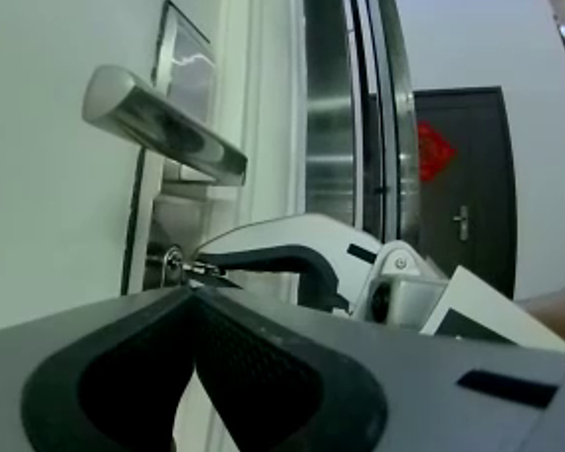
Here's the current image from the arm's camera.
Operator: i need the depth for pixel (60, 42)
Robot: 10.0 cm
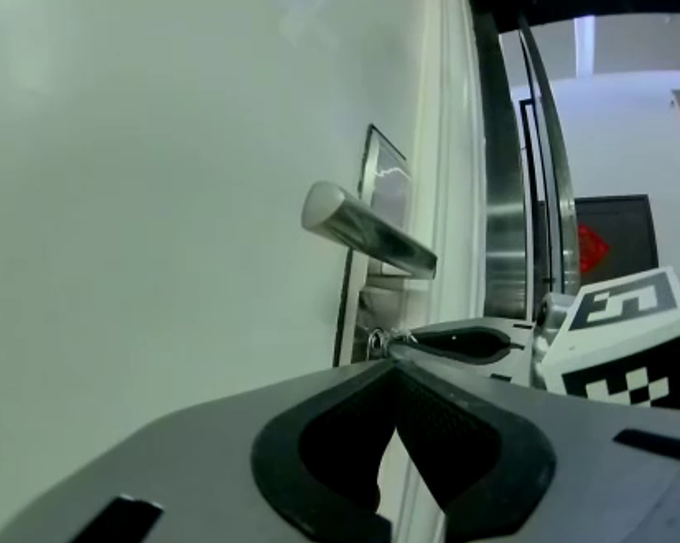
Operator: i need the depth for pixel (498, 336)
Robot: 15.7 cm
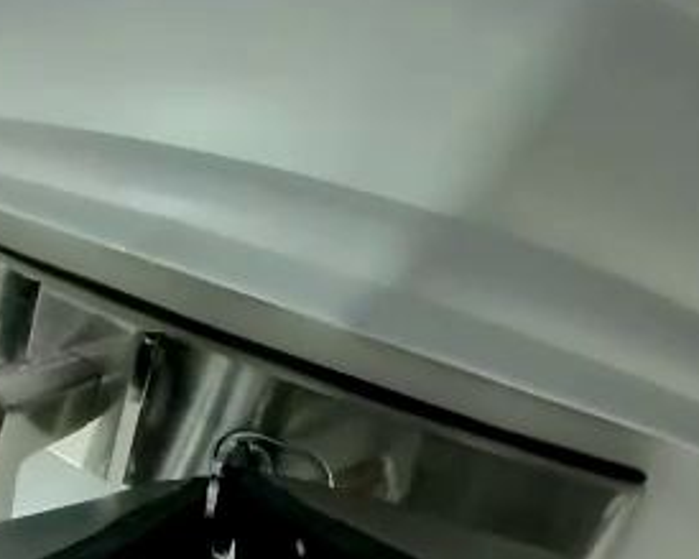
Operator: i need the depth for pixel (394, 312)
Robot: 9.3 cm
